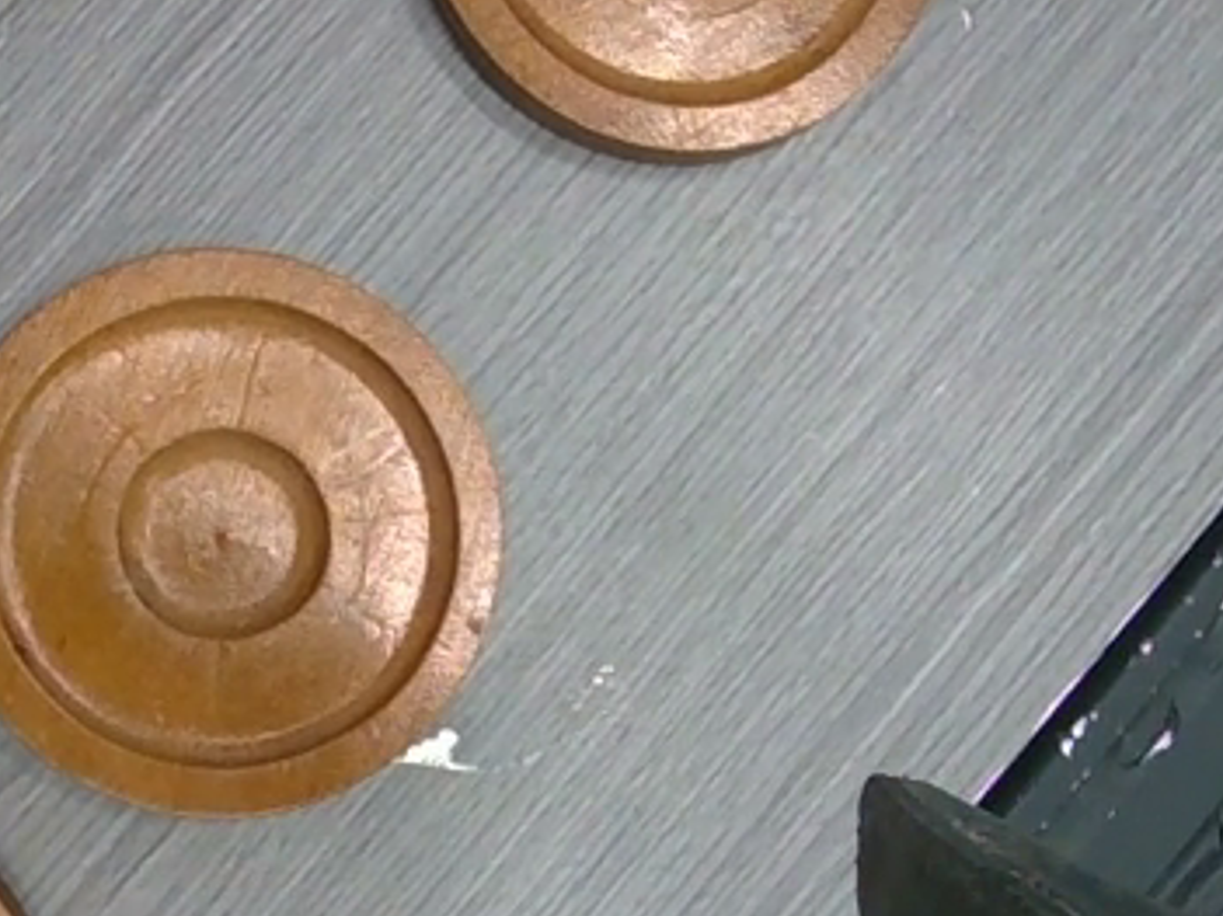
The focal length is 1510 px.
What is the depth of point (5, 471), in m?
0.283
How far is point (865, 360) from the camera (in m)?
0.320
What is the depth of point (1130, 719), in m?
0.334
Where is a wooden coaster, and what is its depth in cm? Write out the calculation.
Position in the image: (214, 485)
Opposite edges: (216, 252), (216, 813)
Apparent size = 813 - 252 = 561 px
True size ≈ 10.8 cm
Distance = focal length · true size / apparent size = 1510 · 10.8 / 561 = 29.1 cm
